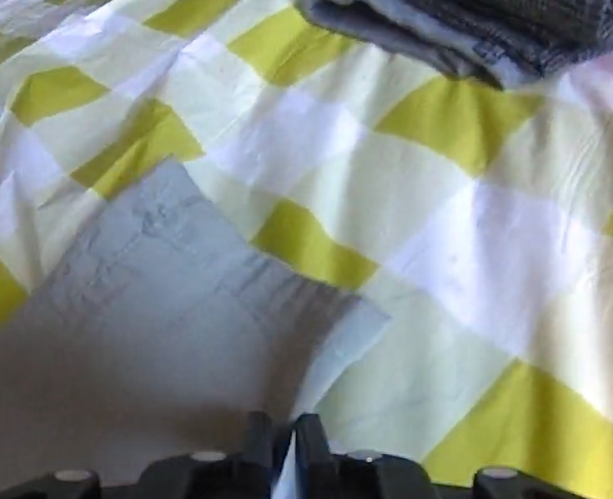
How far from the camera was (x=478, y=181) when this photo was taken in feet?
0.770

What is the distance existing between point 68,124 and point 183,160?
3.67 inches

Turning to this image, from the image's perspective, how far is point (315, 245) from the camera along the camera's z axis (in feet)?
0.768

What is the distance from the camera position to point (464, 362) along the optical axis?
0.186 m

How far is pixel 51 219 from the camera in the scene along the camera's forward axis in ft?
0.889

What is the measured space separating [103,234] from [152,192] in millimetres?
27

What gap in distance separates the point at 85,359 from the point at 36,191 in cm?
12.8

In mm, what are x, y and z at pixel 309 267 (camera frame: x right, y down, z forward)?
(1, 7, 228)

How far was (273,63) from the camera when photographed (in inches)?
12.82

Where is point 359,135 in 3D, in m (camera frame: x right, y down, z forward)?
(0.024, -0.050, 0.272)

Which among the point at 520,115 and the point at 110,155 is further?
the point at 110,155

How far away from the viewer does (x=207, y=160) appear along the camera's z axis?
0.924 ft

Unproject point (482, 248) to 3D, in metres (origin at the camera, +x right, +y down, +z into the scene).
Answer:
(0.062, -0.001, 0.212)

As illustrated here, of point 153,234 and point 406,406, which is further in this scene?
point 153,234

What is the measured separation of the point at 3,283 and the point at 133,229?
0.090 metres

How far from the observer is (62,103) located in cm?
34.0

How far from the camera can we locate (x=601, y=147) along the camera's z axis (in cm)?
22.1

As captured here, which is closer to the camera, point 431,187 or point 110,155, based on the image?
point 431,187

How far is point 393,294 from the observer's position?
0.689 ft

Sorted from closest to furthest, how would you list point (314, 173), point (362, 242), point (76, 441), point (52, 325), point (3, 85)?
point (76, 441) → point (52, 325) → point (362, 242) → point (314, 173) → point (3, 85)

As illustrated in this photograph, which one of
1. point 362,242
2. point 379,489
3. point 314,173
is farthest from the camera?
point 314,173

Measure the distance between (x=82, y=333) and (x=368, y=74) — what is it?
0.188m

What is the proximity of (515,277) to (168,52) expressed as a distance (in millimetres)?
255
